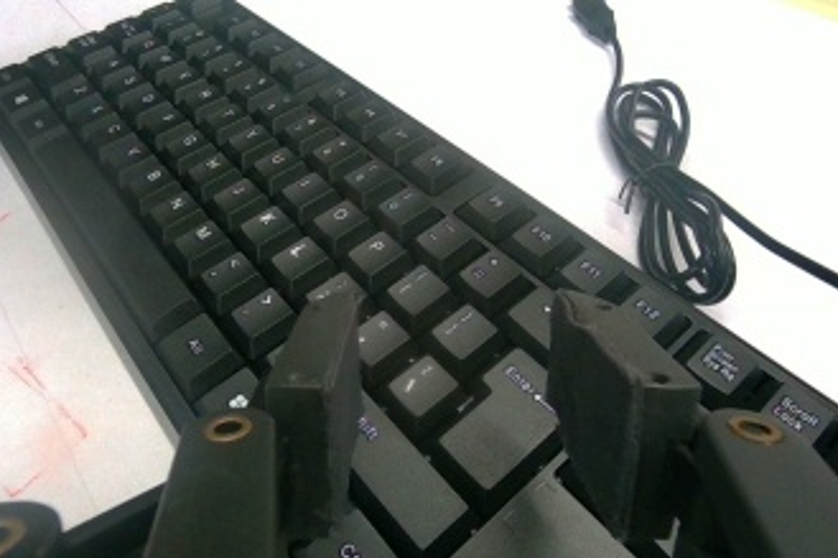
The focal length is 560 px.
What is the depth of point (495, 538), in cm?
12.1
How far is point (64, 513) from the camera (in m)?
0.144
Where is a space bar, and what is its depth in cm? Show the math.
Position in the image: (154, 294)
Edges: (90, 248), (134, 219)
Size in the image = sqrt((134 - 90)^2 + (248 - 219)^2) = 53 px
Physical size: about 1.7 cm
Distance = focal length * physical size / size in the image = 560 * 1.7 / 53 = 18.0 cm
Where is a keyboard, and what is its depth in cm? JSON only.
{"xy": [243, 189], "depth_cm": 18.7}
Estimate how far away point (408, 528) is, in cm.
12.0
